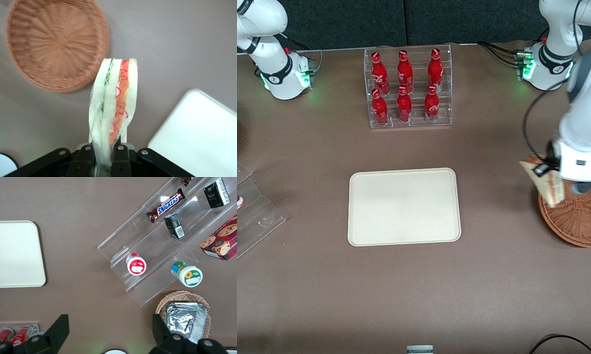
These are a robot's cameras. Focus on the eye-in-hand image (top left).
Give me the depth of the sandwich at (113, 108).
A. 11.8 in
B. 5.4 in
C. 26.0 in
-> B
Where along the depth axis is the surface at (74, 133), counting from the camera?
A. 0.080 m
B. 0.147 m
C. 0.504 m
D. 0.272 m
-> C
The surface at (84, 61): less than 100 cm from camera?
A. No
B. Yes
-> B
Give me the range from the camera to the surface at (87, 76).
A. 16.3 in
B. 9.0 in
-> A
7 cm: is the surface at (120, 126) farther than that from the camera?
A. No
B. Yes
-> B
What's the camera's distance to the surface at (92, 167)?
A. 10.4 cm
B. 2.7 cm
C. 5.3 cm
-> A
